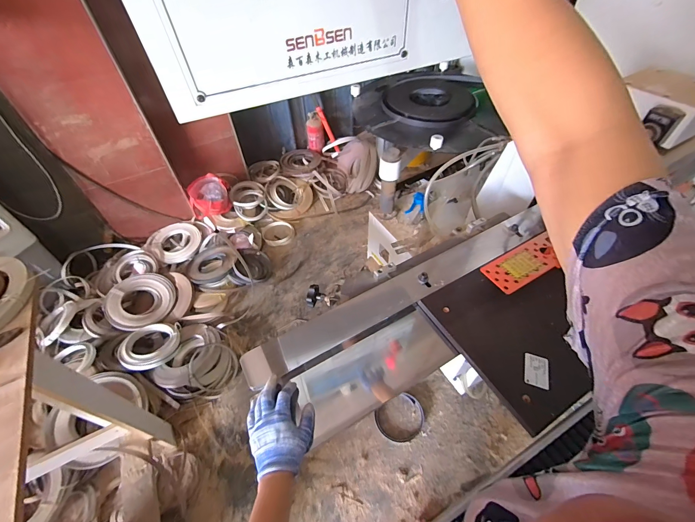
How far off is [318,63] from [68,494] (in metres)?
1.601

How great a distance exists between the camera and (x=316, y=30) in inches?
15.19

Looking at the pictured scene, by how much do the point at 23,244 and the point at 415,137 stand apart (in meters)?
1.681

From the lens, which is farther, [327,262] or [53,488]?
[327,262]

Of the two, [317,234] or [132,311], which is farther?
[317,234]

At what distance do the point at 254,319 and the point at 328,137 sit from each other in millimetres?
1201

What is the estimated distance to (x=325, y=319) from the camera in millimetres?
1035

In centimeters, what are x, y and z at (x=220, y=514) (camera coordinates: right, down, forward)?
(-47.0, 93.5, 116.4)

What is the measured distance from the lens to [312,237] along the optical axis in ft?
5.896

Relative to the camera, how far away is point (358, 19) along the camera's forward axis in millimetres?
394

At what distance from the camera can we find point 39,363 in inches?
30.76

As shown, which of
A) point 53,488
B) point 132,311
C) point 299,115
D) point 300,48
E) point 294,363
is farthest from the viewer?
point 299,115

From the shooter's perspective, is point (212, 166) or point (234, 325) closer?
point (234, 325)

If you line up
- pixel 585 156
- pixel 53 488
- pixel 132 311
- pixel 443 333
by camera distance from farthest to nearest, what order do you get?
pixel 132 311 > pixel 53 488 > pixel 443 333 > pixel 585 156

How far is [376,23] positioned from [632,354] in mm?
442

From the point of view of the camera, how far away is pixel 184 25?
13.18 inches

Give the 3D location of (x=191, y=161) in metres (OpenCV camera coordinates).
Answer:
(-0.836, -0.533, 1.685)

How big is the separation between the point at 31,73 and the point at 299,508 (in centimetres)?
195.1

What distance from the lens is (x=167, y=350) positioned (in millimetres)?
1376

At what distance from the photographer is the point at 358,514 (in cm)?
114.1

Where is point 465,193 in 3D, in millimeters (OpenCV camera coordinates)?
(455, -259, 1213)

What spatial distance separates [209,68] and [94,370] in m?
1.436

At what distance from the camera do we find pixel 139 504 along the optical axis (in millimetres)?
998
